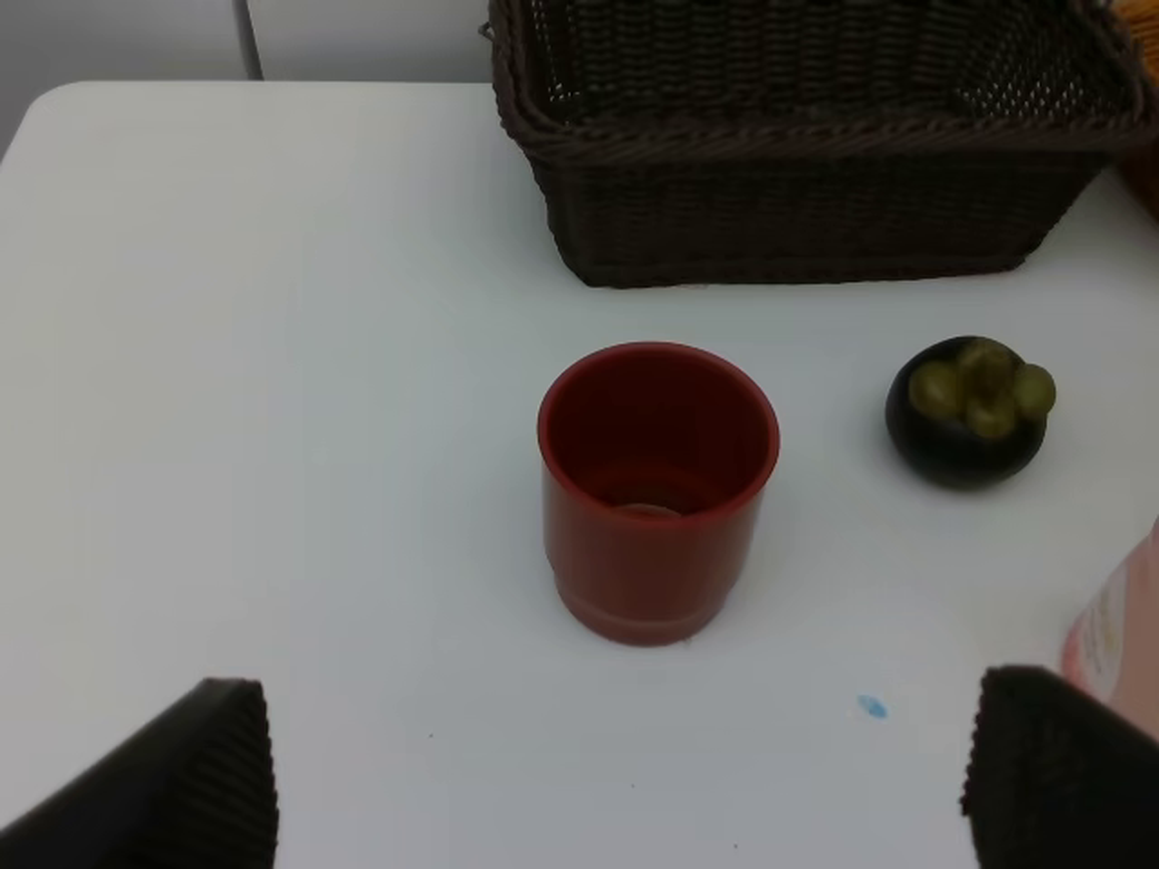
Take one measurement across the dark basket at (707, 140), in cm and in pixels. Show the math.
Physical span: about 25.7 cm
Opposite edges: (518, 143), (1138, 143)
Span in the image = 1138 - 518 = 620 px
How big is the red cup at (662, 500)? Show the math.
Physical span: about 11.0 cm
Opposite edges: (653, 343), (671, 641)
Span in the image = sqrt((671 - 653)^2 + (641 - 343)^2) = 299 px
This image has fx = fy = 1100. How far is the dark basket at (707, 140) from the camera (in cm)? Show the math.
Distance = focal length * physical span / span in the image = 1100 * 25.7 / 620 = 45.6 cm
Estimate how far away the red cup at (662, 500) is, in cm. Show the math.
Distance = focal length * physical span / span in the image = 1100 * 11.0 / 299 = 40.5 cm
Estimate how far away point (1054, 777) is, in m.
0.10
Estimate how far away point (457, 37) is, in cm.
66.6
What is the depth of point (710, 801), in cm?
37.6
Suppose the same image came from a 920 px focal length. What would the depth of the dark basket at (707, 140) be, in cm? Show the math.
Distance = focal length * physical span / span in the image = 920 * 25.7 / 620 = 38.1 cm
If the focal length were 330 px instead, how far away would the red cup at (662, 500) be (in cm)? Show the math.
Distance = focal length * physical span / span in the image = 330 * 11.0 / 299 = 12.1 cm
